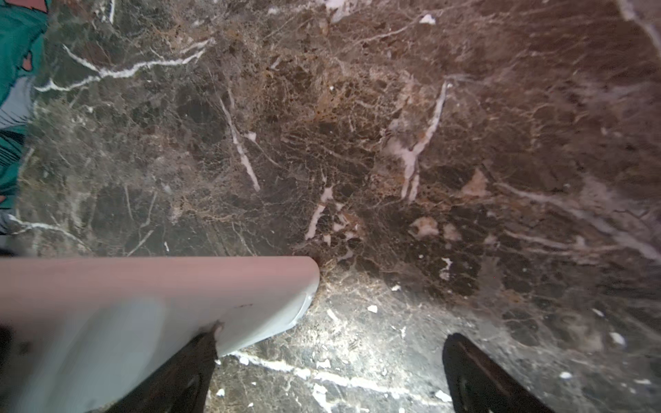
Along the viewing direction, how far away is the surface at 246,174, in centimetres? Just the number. 18.8
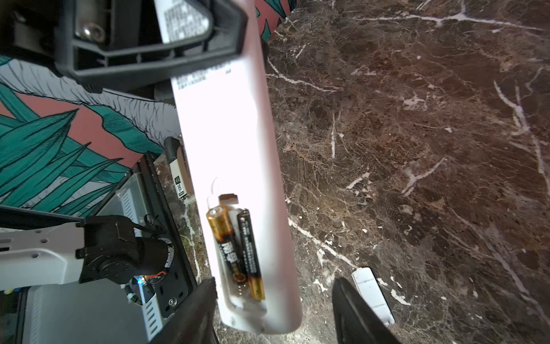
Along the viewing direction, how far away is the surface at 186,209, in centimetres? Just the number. 42.9
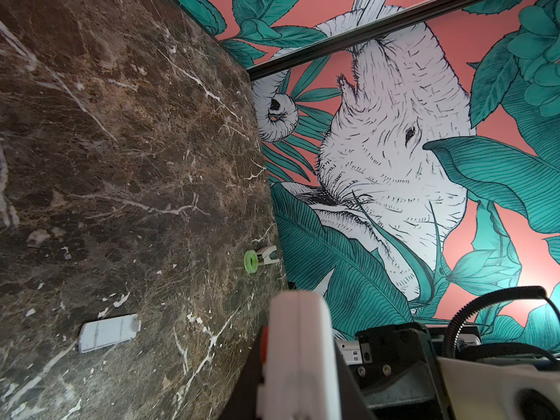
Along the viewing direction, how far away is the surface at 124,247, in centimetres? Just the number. 29.9
